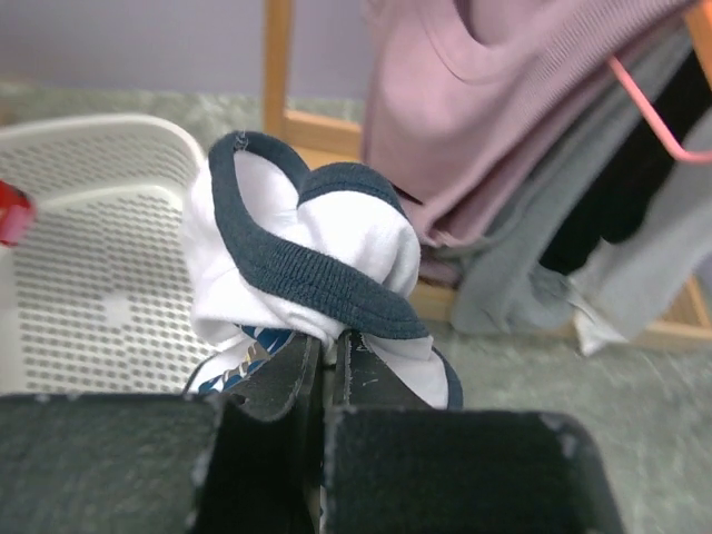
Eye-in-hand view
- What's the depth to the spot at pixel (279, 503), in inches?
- Approx. 2.4 inches.
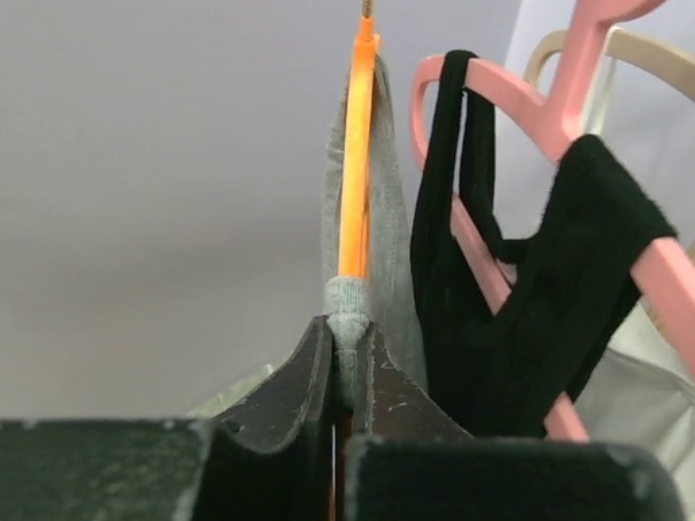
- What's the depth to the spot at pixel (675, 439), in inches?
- Approx. 10.9 inches.
